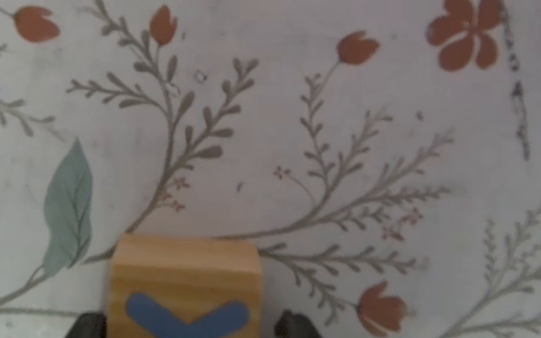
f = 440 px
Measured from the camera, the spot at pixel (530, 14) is 101 mm away.
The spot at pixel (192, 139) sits 97 mm from the camera.
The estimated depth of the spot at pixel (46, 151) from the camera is 92 mm.
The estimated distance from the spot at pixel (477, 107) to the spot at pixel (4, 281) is 112 mm.
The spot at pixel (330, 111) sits 100 mm from the camera.
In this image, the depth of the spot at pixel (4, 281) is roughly 98 mm.
